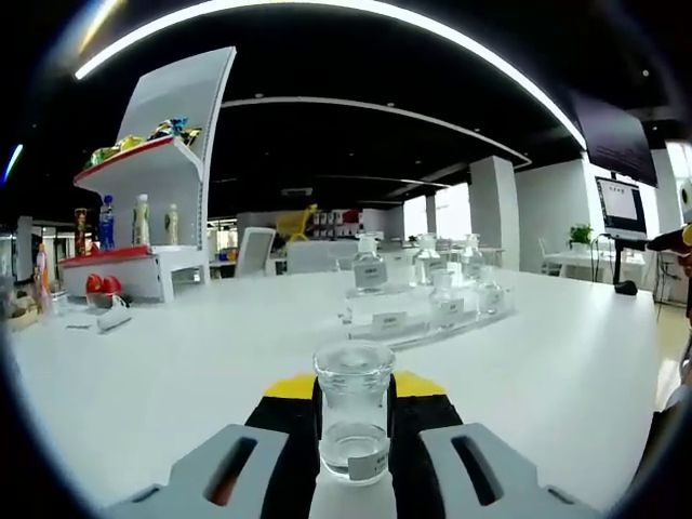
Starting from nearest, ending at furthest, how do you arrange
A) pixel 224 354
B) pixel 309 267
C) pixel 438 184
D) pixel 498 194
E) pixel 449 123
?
pixel 224 354 → pixel 309 267 → pixel 449 123 → pixel 498 194 → pixel 438 184

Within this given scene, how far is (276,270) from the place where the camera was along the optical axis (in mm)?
2340

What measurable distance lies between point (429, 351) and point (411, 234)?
5677 mm

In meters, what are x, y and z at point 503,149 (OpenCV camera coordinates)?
(2.858, -2.172, 3.255)

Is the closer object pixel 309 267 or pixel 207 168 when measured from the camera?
pixel 207 168

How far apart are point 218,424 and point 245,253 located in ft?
4.305

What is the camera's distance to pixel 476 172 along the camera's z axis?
3958 mm

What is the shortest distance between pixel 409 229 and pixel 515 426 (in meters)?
5.798

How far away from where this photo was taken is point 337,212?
5572 millimetres

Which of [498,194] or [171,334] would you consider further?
[498,194]

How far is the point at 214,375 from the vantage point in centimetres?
20.9

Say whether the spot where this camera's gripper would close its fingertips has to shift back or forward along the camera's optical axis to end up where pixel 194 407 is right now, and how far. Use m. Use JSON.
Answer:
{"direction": "forward", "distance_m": 0.022}

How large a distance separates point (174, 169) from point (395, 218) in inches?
217.85

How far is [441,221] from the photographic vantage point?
216.48 inches

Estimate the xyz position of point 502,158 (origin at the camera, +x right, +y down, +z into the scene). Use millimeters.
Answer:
(2971, -2102, 3486)

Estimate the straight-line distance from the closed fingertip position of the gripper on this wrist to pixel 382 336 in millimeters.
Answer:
177

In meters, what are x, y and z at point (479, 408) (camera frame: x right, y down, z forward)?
(0.112, 0.127, 0.149)

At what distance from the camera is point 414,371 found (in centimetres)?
23.2

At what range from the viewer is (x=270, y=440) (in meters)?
0.047

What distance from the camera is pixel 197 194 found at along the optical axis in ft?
2.544

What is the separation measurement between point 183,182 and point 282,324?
2.700ft

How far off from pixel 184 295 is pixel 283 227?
6.986 feet

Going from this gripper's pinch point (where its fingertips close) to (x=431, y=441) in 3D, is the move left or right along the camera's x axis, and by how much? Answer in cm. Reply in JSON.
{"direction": "right", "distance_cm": 2.6}

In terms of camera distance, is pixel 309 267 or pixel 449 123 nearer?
pixel 309 267

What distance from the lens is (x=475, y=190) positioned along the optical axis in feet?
13.348

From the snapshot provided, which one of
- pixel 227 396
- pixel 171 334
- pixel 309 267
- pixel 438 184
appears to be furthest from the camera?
pixel 438 184

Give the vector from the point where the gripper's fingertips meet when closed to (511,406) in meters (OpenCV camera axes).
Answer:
(0.145, 0.077, 0.013)
